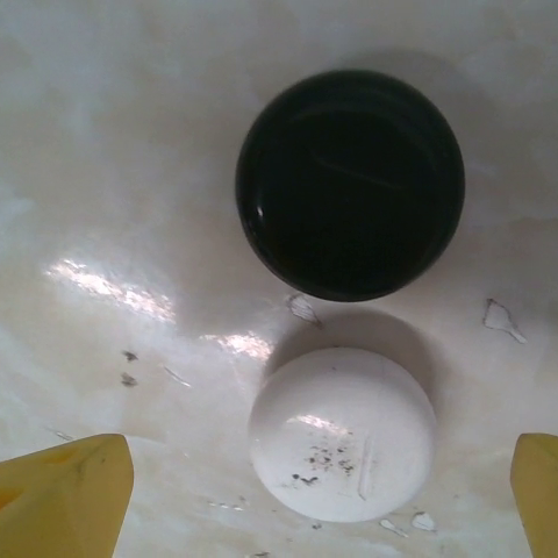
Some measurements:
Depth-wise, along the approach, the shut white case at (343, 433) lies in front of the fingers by 17 mm.
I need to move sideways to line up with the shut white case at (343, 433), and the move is 5 mm to the right.
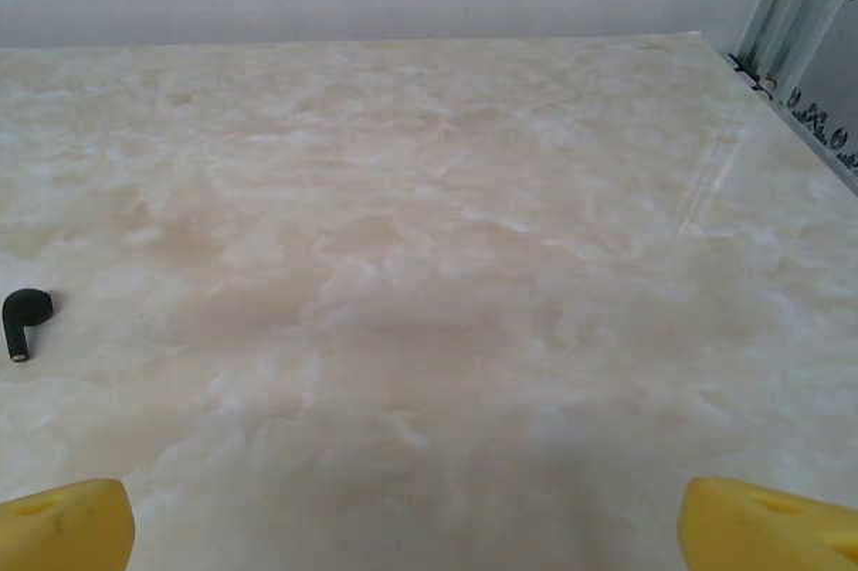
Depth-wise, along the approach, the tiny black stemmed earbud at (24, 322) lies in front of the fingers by 125 mm.
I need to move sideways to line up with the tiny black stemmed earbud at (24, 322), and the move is 151 mm to the left.
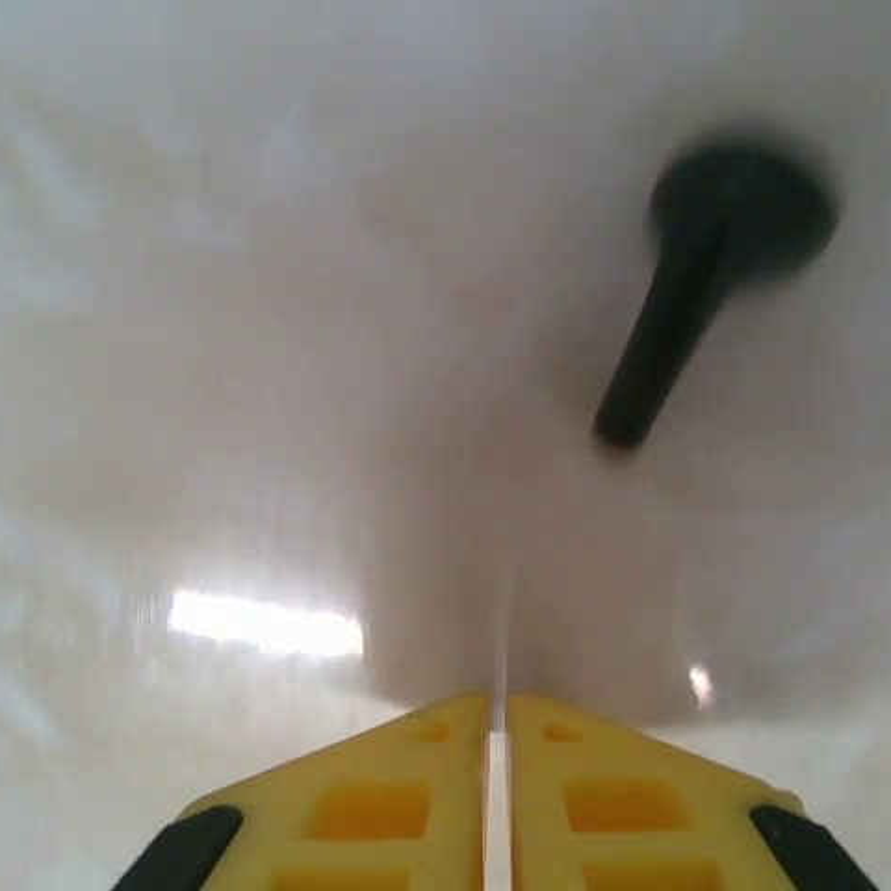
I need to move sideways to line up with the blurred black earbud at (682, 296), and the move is 18 mm to the right.
